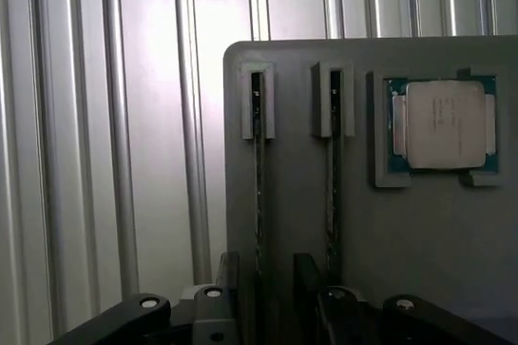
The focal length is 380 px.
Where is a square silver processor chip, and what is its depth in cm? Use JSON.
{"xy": [444, 135], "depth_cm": 17.7}
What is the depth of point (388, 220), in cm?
19.1
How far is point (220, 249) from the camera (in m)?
0.201
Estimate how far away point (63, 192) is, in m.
0.204
